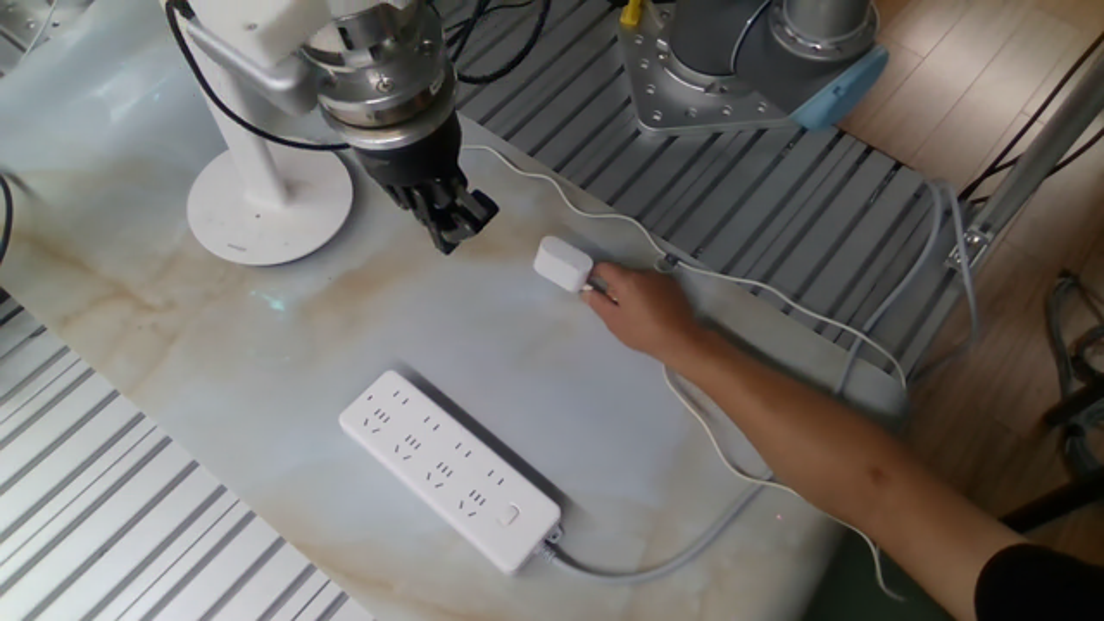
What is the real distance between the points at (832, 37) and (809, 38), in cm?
2.2
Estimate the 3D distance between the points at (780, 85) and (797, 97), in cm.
2.4
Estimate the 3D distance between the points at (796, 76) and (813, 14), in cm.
8.2
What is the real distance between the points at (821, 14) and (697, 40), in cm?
19.5
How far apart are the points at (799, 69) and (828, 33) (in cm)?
5.4
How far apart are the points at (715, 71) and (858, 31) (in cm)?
20.9
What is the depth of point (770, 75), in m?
0.89
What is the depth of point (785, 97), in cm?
89.6
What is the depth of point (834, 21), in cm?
79.2
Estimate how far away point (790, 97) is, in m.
0.89
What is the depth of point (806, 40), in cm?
82.5
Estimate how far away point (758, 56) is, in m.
0.90
